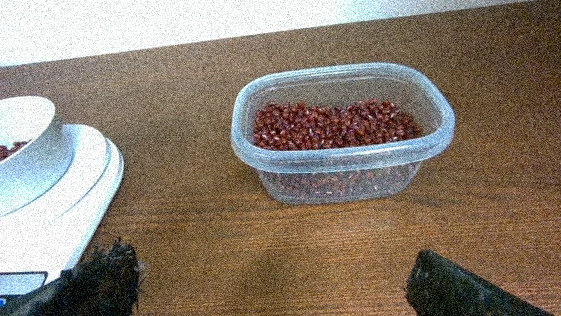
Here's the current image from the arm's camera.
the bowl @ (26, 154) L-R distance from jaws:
0.185 meters to the left
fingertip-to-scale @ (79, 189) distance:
0.224 meters
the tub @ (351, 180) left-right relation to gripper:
Right
